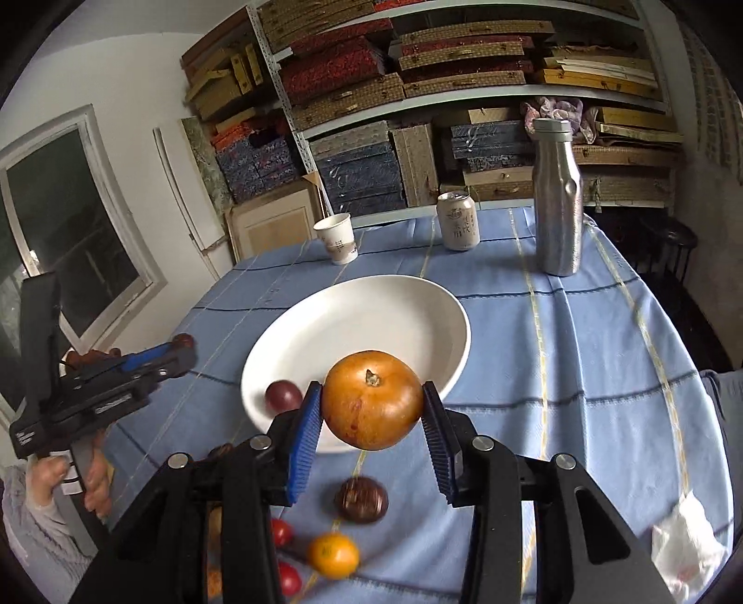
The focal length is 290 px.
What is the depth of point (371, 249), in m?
0.555
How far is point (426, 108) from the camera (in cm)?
109.5
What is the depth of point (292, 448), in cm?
7.6
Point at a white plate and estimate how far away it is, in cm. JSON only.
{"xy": [406, 317], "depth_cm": 35.3}
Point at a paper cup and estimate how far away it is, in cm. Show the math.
Location: (336, 231)
Edges: (324, 245), (353, 234)
Span in pixels = √((353 − 324)² + (245 − 234)²) = 31 px
Real span ≈ 5.8 cm
Distance from the camera = focal length × real span ÷ span in pixels = 290 × 5.8 ÷ 31 = 54.3 cm
